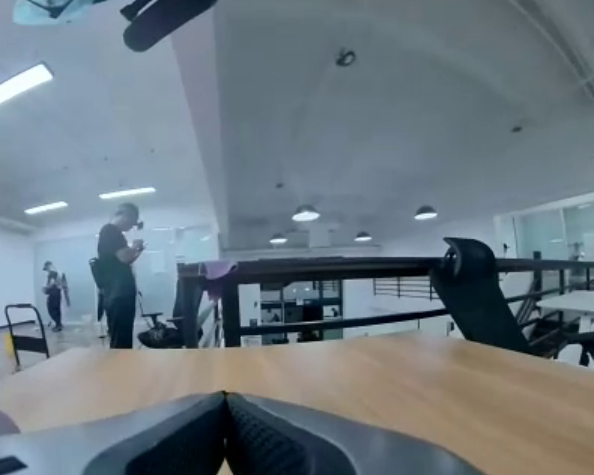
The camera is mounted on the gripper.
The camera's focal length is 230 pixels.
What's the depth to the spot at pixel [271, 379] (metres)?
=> It's roughly 0.384 m from the lens.
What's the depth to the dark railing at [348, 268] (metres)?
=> It's roughly 0.871 m from the lens.
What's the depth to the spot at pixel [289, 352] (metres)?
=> It's roughly 0.561 m from the lens.
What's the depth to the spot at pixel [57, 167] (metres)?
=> It's roughly 3.007 m from the lens.
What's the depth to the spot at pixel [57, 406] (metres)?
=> It's roughly 0.157 m from the lens.
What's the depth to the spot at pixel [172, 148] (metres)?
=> It's roughly 3.855 m from the lens.
